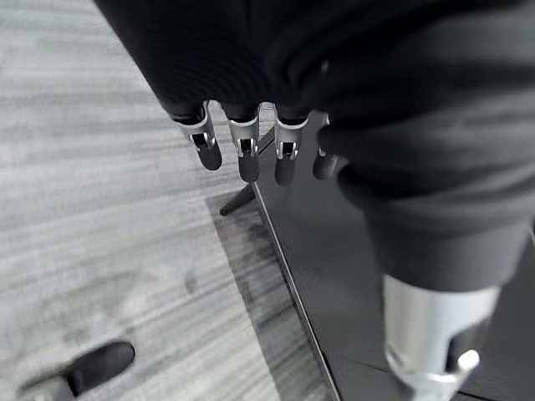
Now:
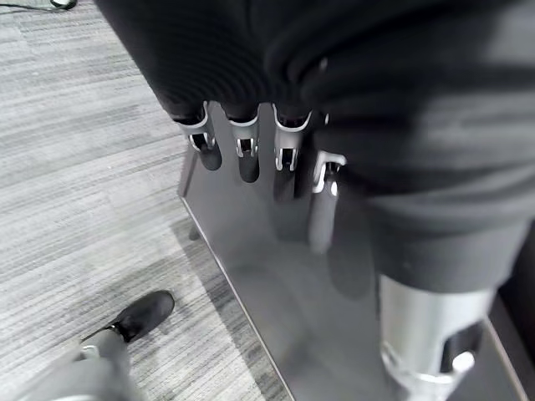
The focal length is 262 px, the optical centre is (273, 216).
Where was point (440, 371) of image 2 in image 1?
on the gripper
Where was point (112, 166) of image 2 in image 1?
[163, 139]
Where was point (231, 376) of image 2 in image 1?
[243, 343]
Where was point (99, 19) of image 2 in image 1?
hidden
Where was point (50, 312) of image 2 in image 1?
[94, 255]
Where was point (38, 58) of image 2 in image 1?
[112, 34]
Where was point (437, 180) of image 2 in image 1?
on the gripper
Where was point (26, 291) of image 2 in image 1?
[74, 232]
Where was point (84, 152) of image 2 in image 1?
[140, 121]
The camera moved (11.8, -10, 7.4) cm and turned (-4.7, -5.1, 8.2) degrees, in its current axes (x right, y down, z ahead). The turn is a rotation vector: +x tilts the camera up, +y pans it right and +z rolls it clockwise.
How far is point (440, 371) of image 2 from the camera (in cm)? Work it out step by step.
Same point in image 1: it moves with the camera, so can't triangulate
Depth by eye ≈ 8.3 cm
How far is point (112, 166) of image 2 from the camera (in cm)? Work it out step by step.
Same point in image 1: (163, 139)
Lens distortion: small
Without the rotation = (163, 139) rotated by (4.7, 5.1, -8.2) degrees = (176, 133)
Shift in x = 176 - 112 = 64 px
Pixels from centre = 176 - 273 = -97 px
Depth = (focal length · move right - pixels from centre · move ahead) / shift = (262 · 11.8 - (-97) · 7.4) / 64 = (3091.6 - (-717.8)) / 64 = 3809.4 / 64 = 59.5 cm
